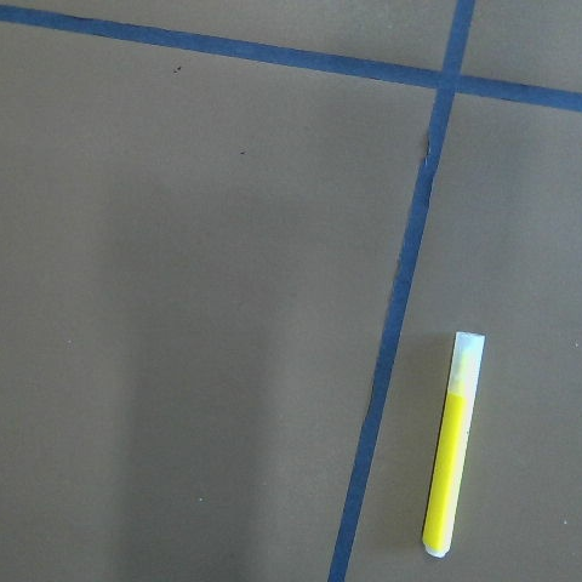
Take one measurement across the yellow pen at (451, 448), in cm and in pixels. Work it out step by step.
Actual span ~ 13.3 cm
Edge pixels: (433, 555), (471, 334)
Apparent span = sqrt((471 - 433)**2 + (555 - 334)**2) = 224 px
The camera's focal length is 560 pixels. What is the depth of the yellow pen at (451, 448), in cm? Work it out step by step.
Depth = focal length * actual span / apparent span = 560 * 13.3 / 224 = 33.2 cm
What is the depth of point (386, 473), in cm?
34.1
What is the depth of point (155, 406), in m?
0.358
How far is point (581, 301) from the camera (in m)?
0.320
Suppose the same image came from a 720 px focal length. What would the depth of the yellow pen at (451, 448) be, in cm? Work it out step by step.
Depth = focal length * actual span / apparent span = 720 * 13.3 / 224 = 42.8 cm
